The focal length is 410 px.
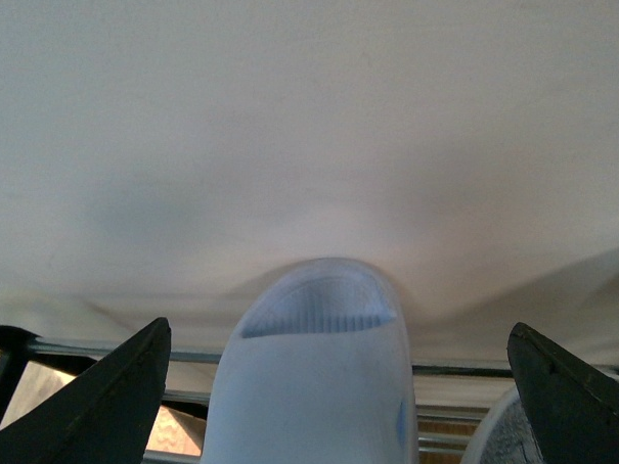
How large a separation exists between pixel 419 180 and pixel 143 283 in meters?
0.188

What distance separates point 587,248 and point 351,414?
0.419 ft

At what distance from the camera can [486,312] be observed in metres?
0.241

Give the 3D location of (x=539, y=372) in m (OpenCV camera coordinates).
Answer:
(0.050, 0.030, 0.087)

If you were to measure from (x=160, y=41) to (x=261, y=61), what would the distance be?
29mm

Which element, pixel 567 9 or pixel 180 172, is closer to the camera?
pixel 567 9

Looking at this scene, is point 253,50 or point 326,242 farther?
point 326,242

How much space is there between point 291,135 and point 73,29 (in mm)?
69

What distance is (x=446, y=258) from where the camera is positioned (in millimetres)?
196

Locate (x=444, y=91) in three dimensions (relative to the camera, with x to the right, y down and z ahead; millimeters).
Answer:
(40, -41, 120)

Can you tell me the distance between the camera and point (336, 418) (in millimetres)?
147

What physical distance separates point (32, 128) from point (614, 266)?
255 millimetres

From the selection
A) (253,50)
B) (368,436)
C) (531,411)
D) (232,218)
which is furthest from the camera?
(232,218)

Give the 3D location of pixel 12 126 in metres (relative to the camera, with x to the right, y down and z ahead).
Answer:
(-0.109, -0.039, 0.148)

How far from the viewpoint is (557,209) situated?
159mm

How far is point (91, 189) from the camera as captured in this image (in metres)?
0.177

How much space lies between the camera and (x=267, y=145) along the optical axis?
5.69 inches

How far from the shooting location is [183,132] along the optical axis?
0.468 ft

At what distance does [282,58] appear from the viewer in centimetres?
11.6

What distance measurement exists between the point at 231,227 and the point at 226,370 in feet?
0.213

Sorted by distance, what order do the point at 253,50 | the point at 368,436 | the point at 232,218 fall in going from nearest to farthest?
the point at 253,50, the point at 368,436, the point at 232,218

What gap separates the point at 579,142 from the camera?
13.2 centimetres

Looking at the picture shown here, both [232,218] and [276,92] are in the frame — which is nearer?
[276,92]
